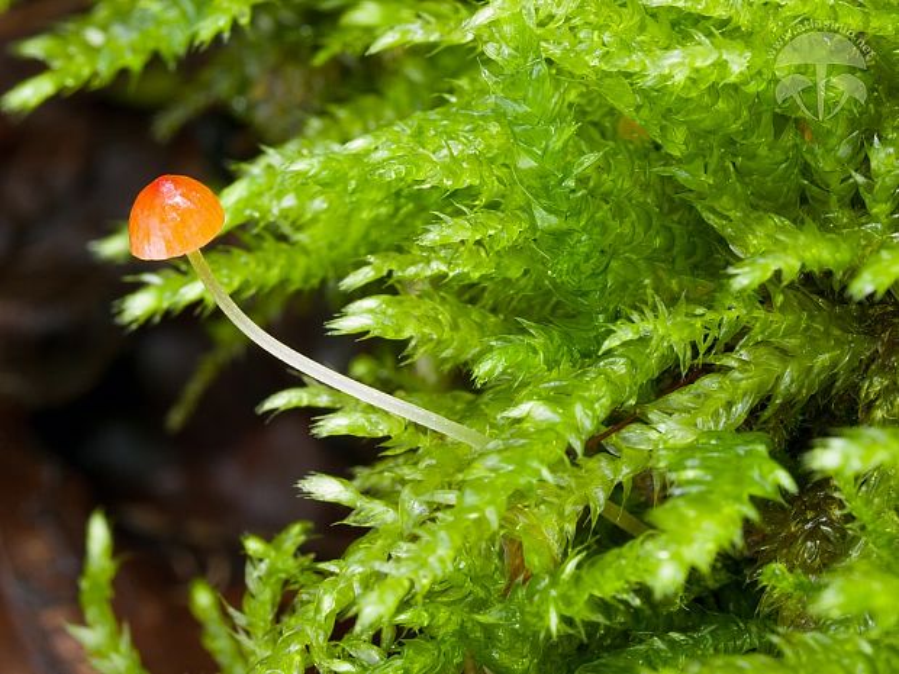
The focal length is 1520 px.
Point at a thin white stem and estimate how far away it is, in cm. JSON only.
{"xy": [366, 390], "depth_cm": 10.2}
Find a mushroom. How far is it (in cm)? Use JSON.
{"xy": [193, 228], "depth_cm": 10.0}
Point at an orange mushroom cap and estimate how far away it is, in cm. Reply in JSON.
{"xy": [173, 218], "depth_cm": 9.9}
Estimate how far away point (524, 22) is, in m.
0.101
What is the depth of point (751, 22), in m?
0.103
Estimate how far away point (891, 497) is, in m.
0.095
